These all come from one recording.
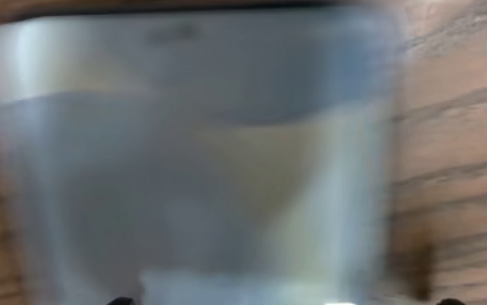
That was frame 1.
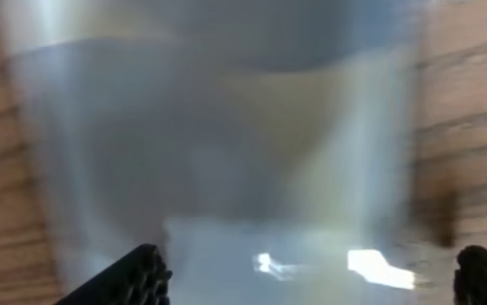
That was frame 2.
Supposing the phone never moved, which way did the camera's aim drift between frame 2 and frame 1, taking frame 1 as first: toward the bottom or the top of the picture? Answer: the bottom
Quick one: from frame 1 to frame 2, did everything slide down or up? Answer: up
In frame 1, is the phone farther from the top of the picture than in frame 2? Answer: yes
